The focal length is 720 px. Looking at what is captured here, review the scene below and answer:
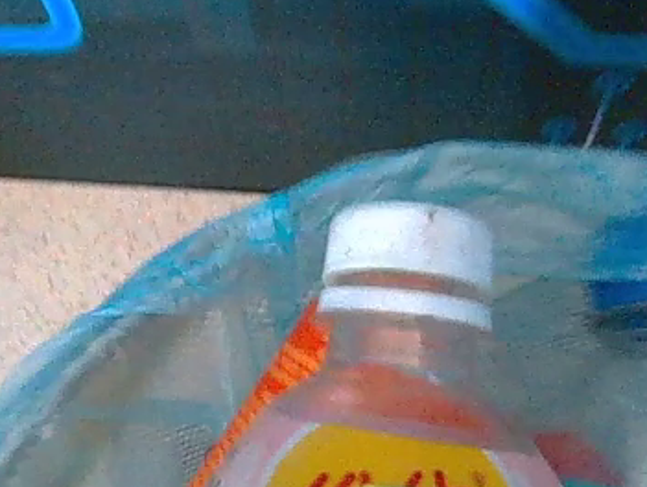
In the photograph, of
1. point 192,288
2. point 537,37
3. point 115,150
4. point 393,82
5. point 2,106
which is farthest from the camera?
point 115,150

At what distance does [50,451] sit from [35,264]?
36.5 cm

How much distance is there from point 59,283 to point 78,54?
16.9 centimetres

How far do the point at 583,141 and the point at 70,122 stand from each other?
1.037 feet

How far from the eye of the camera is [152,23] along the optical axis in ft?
1.238

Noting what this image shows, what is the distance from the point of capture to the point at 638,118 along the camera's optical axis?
0.402 metres

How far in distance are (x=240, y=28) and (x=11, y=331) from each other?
26.5cm

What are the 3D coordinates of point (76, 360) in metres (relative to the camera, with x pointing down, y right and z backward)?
(0.029, -0.061, -0.172)

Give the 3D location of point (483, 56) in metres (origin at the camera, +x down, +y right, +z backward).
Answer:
(-0.094, 0.079, -0.374)

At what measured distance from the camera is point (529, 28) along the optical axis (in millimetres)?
355

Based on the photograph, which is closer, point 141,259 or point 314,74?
point 314,74

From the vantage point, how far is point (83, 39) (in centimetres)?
39.4

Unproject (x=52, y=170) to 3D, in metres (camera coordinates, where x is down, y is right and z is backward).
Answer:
(-0.055, -0.203, -0.523)

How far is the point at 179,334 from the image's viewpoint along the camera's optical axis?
19.2 centimetres

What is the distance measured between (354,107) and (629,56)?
0.141 m

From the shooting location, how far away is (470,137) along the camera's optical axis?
43.3cm

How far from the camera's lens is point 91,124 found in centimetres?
46.5

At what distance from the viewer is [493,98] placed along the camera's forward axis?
402 mm

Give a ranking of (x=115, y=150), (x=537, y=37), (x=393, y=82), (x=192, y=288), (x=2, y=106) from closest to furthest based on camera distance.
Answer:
(x=192, y=288), (x=537, y=37), (x=393, y=82), (x=2, y=106), (x=115, y=150)

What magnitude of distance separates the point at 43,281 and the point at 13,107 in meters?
0.122

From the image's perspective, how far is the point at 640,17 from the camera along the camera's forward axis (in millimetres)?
342

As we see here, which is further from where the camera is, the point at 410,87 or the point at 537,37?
the point at 410,87
